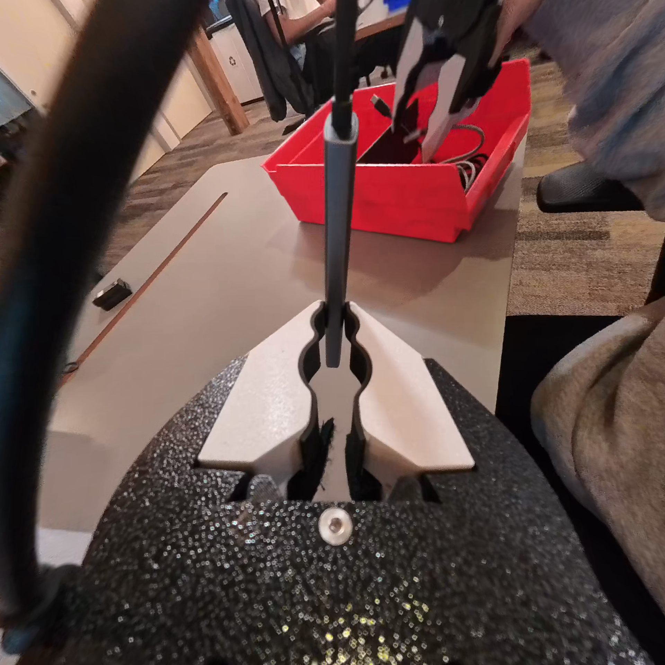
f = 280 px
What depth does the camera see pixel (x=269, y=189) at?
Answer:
59.1 centimetres
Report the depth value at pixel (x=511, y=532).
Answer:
5.2 centimetres
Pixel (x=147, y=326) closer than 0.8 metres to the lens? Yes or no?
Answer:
yes
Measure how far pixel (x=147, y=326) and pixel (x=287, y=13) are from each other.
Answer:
208.4 centimetres
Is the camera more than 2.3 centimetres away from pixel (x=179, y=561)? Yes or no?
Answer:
yes
